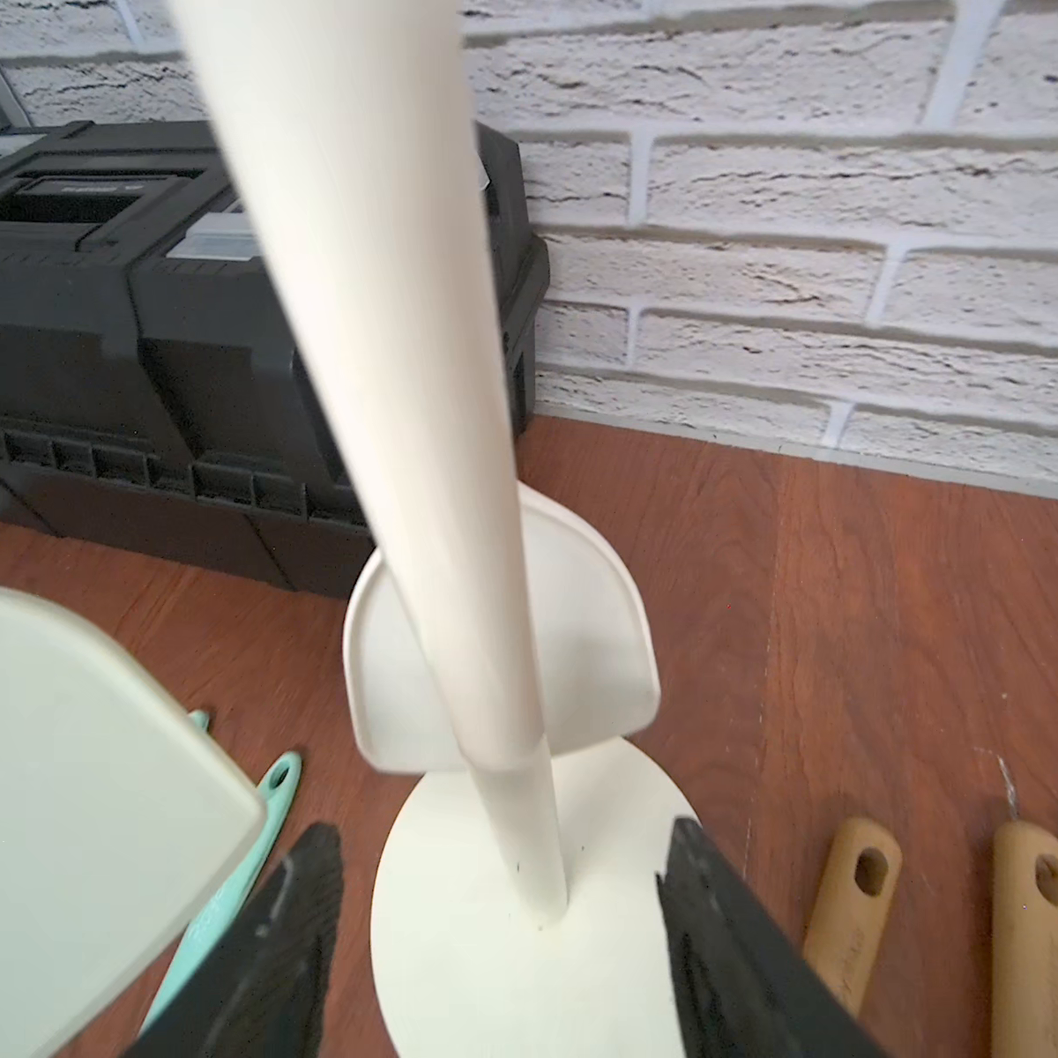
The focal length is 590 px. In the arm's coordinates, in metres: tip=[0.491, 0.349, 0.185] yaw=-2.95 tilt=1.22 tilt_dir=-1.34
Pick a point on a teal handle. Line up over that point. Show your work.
Teal handle: at (283, 791)
Spot straight below the gripper: (553, 1000)
Offset right in the image ≈ -0.118 m
Offset up in the image ≈ 0.070 m
Image right, in the arm's axes = (cos(yaw), sin(yaw)) = (cos(-2.95), sin(-2.95)) = (-0.982, -0.190)
Image up, in the arm's axes = (-sin(yaw), cos(yaw)) = (0.190, -0.982)
Move = offset right × image right + offset up × image up = -0.118 × (-0.982, -0.190) + 0.070 × (0.190, -0.982) = (0.129, -0.046) m
Target = tip + move = (0.491, 0.349) + (0.129, -0.046) = (0.620, 0.303) m
Length of the move = √(0.129² + (-0.046)²) = 0.137 m
Lined up before the move (within 0.02 m)? 0.137 ≥ 0.02, so no
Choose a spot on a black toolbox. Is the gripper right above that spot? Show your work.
Black toolbox: at (13, 306)
Spot straight below the gripper: (553, 1000)
Offset right in the image ≈ -0.210 m
Offset up in the image ≈ 0.201 m
Image right, in the arm's axes = (cos(yaw), sin(yaw)) = (cos(-2.95), sin(-2.95)) = (-0.982, -0.190)
Image up, in the arm's axes = (-sin(yaw), cos(yaw)) = (0.190, -0.982)
Move = offset right × image right + offset up × image up = -0.210 × (-0.982, -0.190) + 0.201 × (0.190, -0.982) = (0.244, -0.157) m
Target = tip + move = (0.491, 0.349) + (0.244, -0.157) = (0.735, 0.192) m
Length of the move = √(0.244² + (-0.157)²) = 0.290 m
Lined up (within 0.02 m)? 0.290 ≥ 0.02, so no
